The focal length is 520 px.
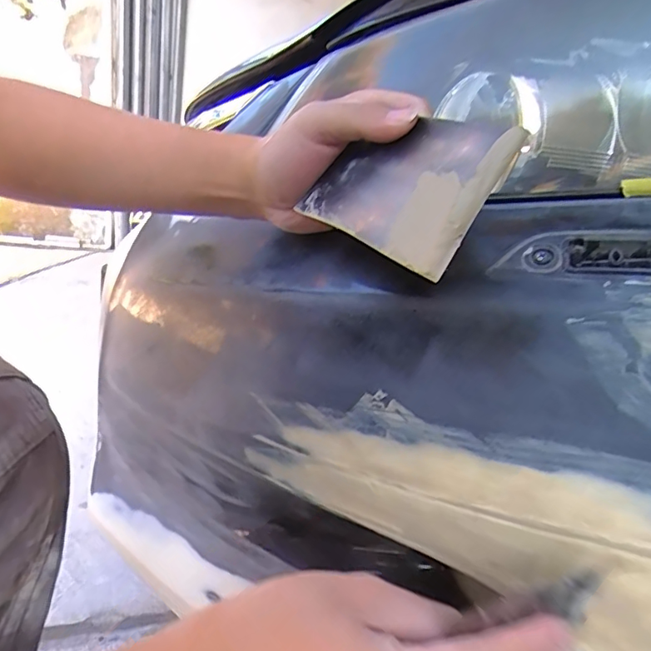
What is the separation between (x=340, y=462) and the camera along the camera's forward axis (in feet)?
1.042

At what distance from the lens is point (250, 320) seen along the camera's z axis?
368 millimetres

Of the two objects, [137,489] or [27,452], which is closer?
[27,452]

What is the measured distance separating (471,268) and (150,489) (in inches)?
16.17

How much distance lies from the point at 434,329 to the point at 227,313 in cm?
16.3

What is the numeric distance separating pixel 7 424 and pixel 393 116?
25.2 centimetres

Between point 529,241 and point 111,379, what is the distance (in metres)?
0.449

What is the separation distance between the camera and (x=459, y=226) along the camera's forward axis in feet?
0.760

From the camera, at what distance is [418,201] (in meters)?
0.255

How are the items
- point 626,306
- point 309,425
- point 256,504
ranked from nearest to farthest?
point 626,306, point 309,425, point 256,504

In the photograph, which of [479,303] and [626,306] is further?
[479,303]

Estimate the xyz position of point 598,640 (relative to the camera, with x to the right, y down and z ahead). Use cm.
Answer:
(13.2, 15.2, 25.1)

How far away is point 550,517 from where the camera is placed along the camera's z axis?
0.842 ft

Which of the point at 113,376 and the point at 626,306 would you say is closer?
the point at 626,306

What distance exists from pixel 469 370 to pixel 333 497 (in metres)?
0.118

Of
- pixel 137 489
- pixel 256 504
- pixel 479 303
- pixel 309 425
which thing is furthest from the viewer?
pixel 137 489

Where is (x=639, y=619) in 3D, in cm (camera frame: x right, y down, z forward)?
(14.7, 13.8, 24.3)

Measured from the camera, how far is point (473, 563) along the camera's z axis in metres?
0.274

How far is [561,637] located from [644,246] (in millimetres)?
191

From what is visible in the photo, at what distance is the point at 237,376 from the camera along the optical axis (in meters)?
0.375

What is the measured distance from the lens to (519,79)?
387 mm

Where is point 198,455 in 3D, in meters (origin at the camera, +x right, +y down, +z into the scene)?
(-0.114, 0.117, 0.466)

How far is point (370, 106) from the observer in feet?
0.959
